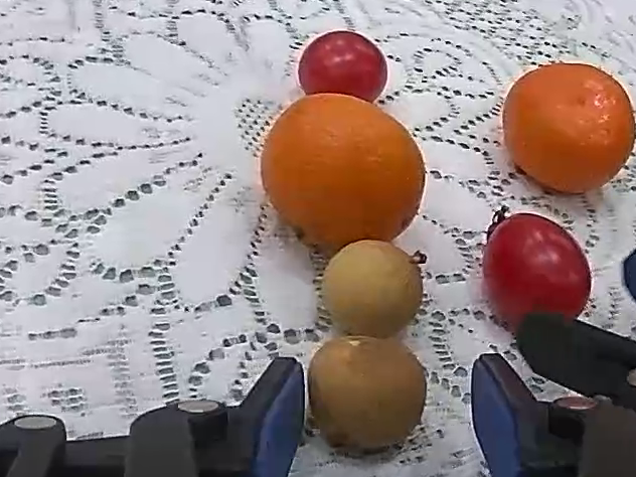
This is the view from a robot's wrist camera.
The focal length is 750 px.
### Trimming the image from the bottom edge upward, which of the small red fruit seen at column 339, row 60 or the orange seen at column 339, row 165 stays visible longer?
The small red fruit

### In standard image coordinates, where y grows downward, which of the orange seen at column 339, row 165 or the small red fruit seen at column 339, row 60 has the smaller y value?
The small red fruit

